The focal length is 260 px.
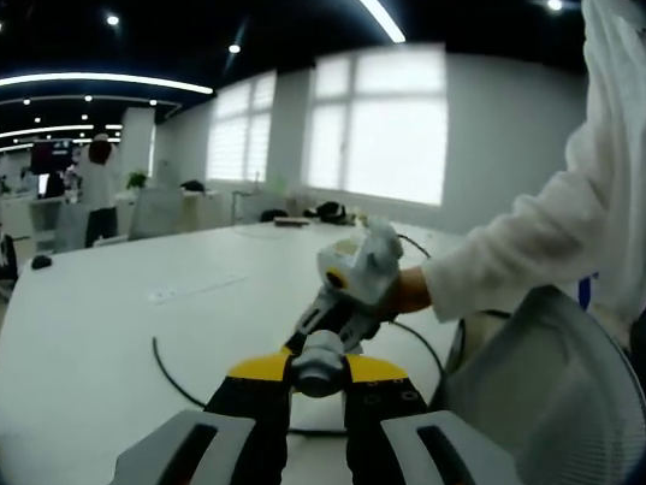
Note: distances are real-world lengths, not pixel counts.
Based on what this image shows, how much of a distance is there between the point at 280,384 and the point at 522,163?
103.56 inches

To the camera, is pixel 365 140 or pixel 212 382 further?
pixel 365 140

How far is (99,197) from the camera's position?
5.593 ft

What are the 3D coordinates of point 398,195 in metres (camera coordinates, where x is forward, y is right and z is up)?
(2.478, 0.769, 0.474)

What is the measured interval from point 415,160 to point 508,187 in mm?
968

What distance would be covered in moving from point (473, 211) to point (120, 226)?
3.696 m

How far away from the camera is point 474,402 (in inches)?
9.77

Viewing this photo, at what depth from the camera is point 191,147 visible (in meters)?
4.147

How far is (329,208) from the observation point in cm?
172.1

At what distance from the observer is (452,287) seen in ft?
0.828

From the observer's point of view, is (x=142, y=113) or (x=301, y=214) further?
(x=142, y=113)

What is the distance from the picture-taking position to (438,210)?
90.22 inches

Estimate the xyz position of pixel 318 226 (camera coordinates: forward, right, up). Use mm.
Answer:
(1605, -30, 99)

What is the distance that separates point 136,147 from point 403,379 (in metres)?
5.745

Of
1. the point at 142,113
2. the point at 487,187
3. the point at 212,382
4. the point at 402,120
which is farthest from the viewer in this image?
the point at 142,113

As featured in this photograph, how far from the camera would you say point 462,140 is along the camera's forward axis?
2.031 meters

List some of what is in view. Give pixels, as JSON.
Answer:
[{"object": "grey cable gland", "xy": [319, 367]}]

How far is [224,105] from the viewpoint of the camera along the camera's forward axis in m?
3.544
